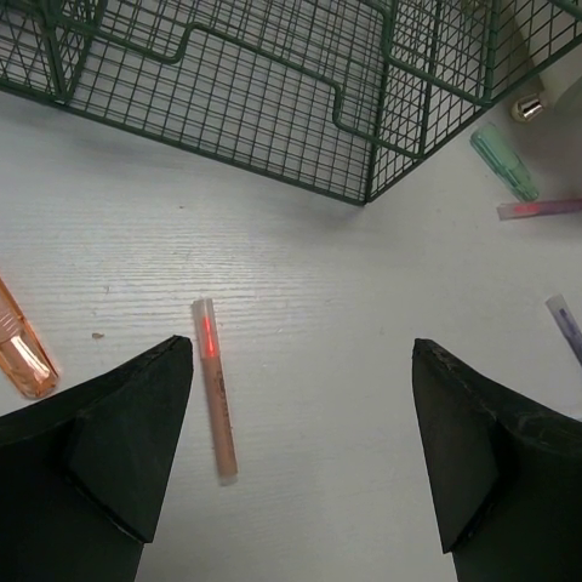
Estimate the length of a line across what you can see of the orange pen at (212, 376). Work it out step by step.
True size ≈ 12.0 cm
Edges: (200, 300), (230, 483)
Apparent size = √((230 - 200)² + (483 - 300)²) = 185 px
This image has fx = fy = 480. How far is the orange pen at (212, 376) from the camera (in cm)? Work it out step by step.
Distance = focal length · true size / apparent size = 480 · 12.0 / 185 = 31.1 cm
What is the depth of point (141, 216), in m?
0.32
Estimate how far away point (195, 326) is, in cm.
31.5
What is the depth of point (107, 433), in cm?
9.0
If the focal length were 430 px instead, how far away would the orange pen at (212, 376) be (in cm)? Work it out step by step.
Distance = focal length · true size / apparent size = 430 · 12.0 / 185 = 27.9 cm
